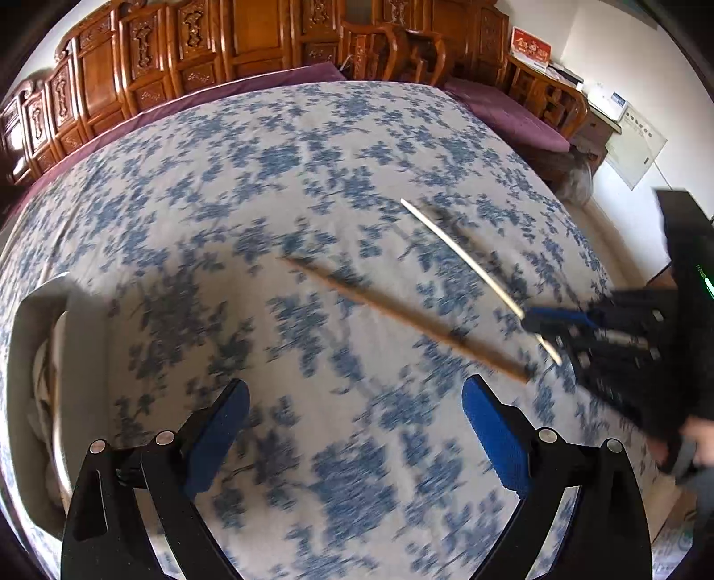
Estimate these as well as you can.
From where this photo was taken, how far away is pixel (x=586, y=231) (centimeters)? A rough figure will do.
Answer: 106
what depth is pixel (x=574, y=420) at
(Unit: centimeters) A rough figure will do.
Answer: 16
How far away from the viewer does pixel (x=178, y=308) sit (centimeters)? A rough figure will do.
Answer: 18
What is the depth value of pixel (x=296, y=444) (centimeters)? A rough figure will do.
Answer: 15
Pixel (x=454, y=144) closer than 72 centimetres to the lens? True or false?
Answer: True.
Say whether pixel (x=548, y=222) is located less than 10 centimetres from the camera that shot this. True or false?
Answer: False.
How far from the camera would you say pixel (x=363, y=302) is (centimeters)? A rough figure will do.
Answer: 19
